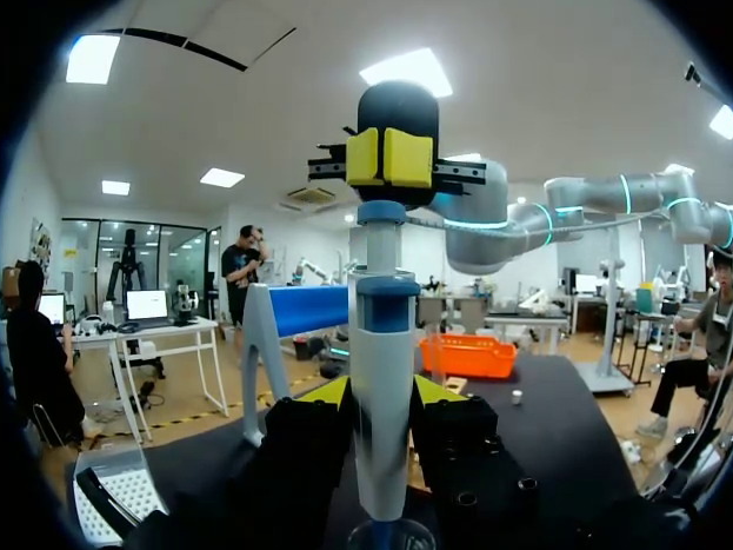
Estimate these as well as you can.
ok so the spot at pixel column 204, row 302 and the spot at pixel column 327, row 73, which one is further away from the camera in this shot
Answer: the spot at pixel column 204, row 302
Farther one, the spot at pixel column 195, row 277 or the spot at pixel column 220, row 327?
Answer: the spot at pixel column 195, row 277
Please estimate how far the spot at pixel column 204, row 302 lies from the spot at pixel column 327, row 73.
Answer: 5.42m
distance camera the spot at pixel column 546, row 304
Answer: 1.94m
